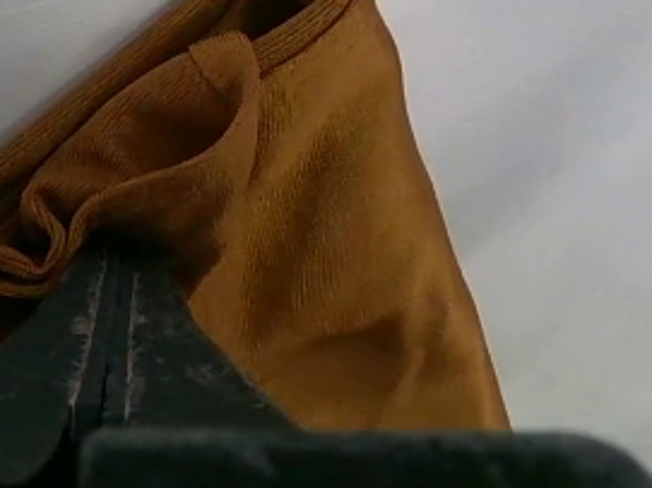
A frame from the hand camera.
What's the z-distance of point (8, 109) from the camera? 5.1 inches
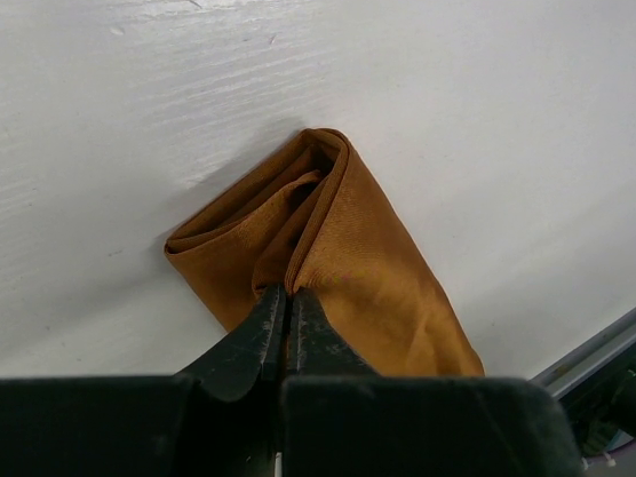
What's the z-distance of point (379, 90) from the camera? 7.5 inches
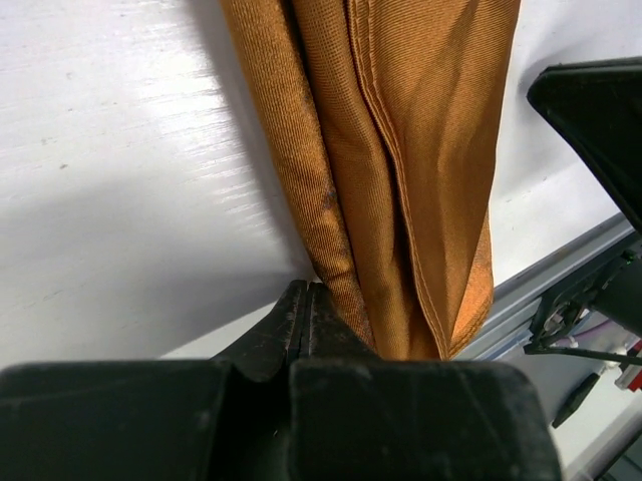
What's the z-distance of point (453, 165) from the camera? 5.7 inches
